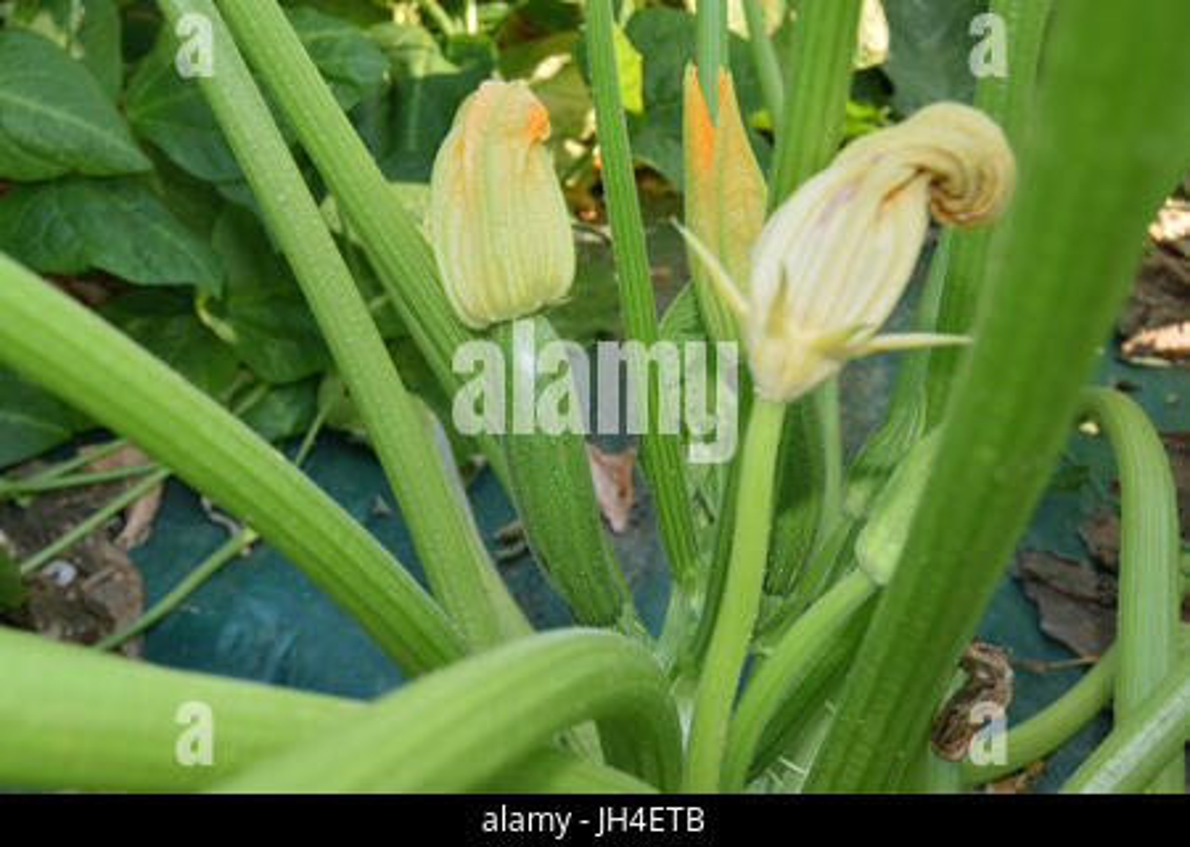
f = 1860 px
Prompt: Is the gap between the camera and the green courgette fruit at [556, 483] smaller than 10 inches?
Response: No.

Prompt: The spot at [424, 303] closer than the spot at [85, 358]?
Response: No.

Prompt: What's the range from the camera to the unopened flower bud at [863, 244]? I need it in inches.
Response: Around 19.9 inches.

